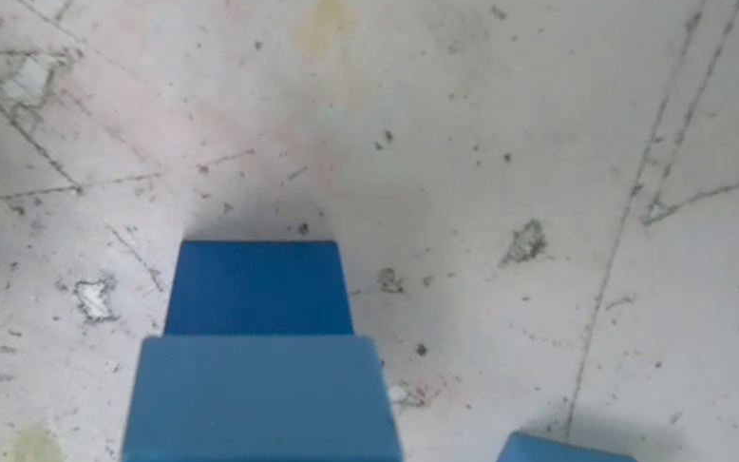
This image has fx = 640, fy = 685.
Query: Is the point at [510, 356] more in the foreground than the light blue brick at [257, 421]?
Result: No
